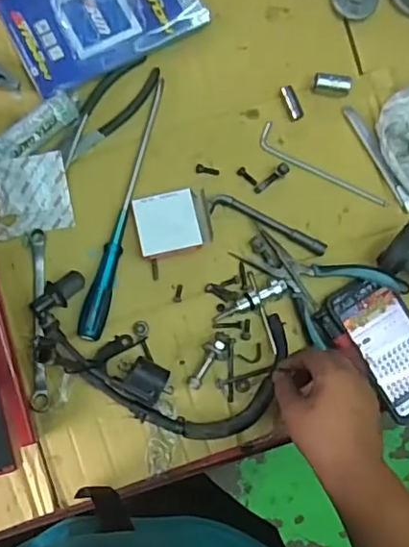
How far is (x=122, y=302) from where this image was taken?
0.62 m

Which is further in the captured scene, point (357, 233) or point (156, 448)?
point (357, 233)

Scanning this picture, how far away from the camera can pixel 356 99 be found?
70.2 centimetres

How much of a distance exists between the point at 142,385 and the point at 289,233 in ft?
0.78

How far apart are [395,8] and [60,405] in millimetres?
594

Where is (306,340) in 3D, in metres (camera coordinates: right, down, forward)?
(0.113, 0.076, 0.642)

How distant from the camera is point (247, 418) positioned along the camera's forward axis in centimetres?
59.7

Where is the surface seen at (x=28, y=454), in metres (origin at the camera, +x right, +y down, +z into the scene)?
(-0.188, 0.192, 0.575)

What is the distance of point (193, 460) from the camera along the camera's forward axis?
0.61 metres

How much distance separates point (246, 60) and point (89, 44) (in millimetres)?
176

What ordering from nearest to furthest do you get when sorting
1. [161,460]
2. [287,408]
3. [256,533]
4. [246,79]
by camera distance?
[287,408], [161,460], [246,79], [256,533]

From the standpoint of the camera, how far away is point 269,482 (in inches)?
50.90

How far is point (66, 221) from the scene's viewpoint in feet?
2.03

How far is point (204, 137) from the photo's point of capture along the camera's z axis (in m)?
0.66

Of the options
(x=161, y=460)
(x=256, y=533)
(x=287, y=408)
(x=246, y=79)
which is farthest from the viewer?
(x=256, y=533)

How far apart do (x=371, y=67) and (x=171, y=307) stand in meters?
0.36

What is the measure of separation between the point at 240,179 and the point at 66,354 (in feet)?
0.90

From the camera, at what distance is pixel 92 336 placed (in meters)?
0.59

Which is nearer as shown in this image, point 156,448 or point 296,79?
point 156,448

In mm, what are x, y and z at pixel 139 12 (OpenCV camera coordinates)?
(-71, -275, 642)

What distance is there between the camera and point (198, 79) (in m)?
0.67

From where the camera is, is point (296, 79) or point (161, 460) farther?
point (296, 79)

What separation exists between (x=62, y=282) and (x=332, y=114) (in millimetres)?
362
